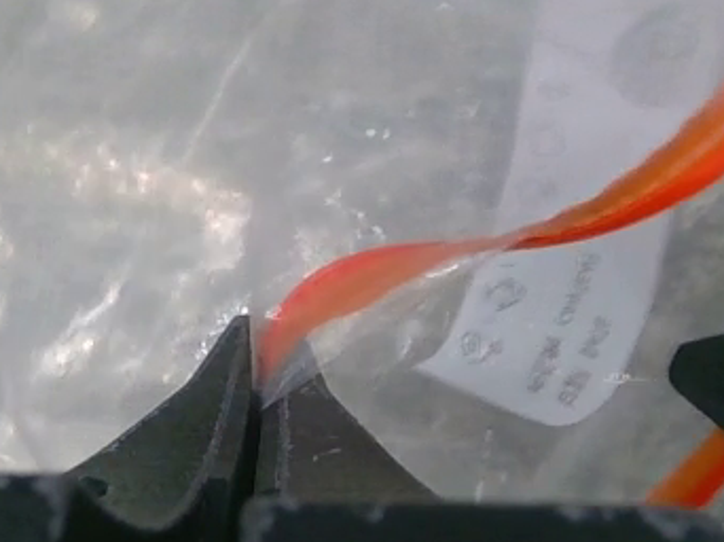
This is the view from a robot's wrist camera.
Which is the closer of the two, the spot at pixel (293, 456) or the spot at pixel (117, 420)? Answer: the spot at pixel (293, 456)
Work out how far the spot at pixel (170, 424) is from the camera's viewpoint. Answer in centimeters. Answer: 9.5 cm
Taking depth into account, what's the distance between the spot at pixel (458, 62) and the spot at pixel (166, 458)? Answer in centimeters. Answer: 26.4 cm
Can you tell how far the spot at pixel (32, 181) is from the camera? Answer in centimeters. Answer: 30.3 cm
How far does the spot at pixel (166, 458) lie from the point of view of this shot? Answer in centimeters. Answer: 8.4 cm
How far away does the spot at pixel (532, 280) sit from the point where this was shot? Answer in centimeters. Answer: 31.8 cm
